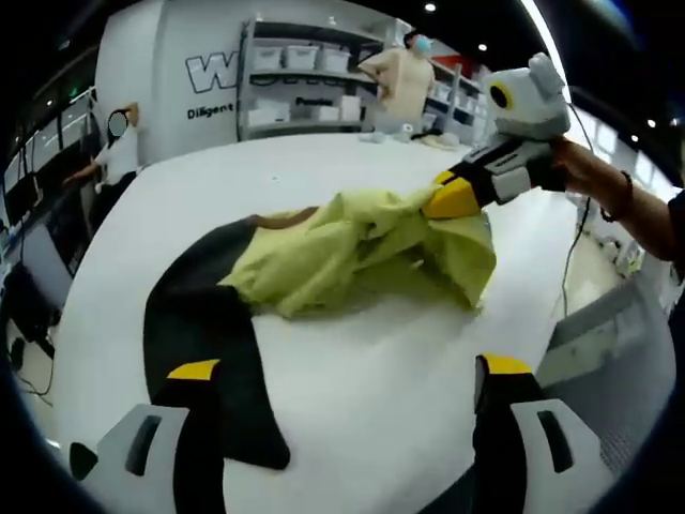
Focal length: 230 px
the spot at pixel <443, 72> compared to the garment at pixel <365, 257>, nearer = The garment at pixel <365, 257>
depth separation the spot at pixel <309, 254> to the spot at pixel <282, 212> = 0.148 metres
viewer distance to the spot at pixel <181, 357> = 0.153 metres
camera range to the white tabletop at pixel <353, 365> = 0.181 metres
